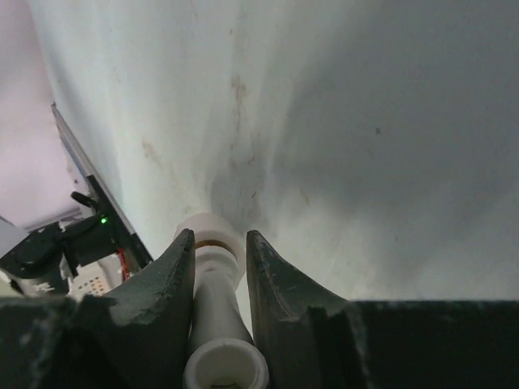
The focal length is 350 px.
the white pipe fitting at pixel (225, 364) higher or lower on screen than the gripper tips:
Lower.
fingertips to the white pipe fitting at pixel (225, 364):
7.3 cm.
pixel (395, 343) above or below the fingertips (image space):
Below.
